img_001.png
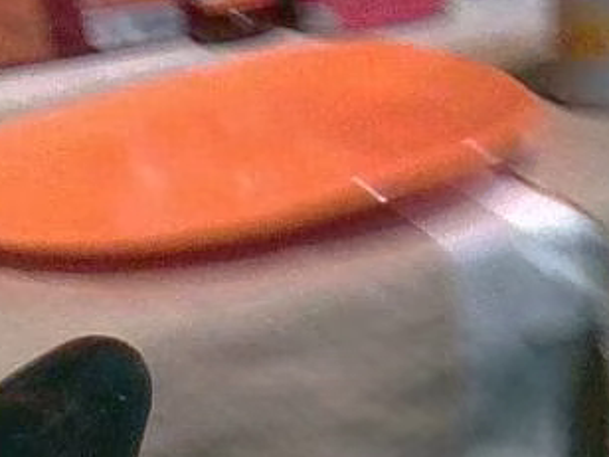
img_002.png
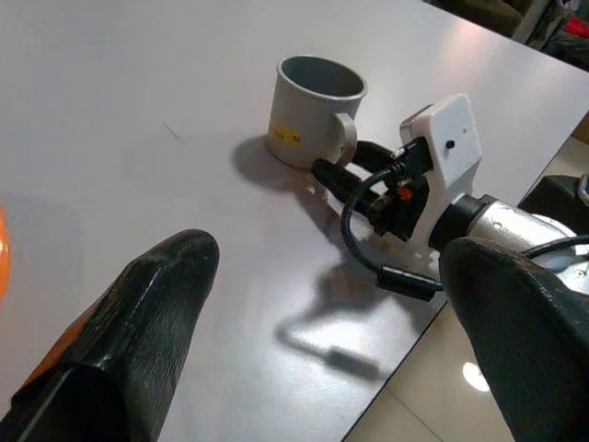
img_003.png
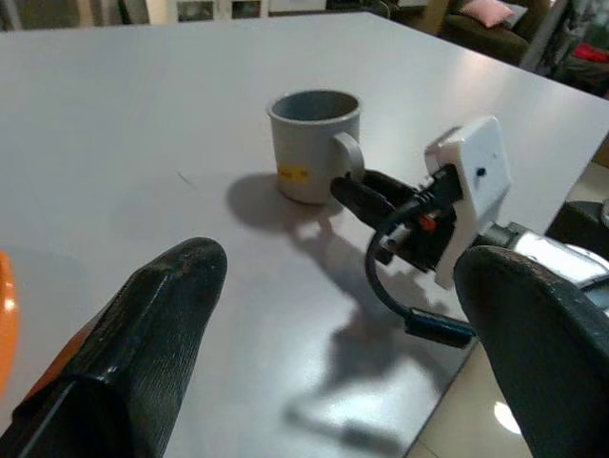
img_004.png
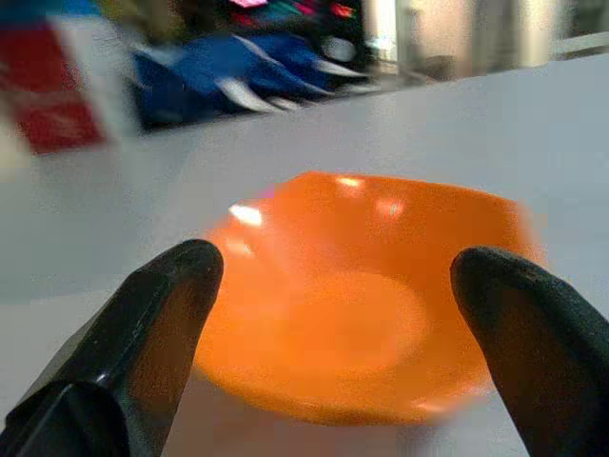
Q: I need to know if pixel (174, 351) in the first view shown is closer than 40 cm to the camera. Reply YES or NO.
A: YES
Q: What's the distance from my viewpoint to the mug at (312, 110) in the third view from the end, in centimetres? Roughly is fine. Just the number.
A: 31
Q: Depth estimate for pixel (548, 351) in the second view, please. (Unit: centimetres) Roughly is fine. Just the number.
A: 7
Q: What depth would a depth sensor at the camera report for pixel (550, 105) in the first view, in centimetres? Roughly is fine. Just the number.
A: 31
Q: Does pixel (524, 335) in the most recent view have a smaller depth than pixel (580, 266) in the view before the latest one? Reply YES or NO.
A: YES
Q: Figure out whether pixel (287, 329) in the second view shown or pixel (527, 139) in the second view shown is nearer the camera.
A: pixel (287, 329) in the second view shown
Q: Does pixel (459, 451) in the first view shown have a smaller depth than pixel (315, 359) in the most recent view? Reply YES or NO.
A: NO
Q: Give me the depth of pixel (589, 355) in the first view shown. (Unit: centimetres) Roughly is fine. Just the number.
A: 25
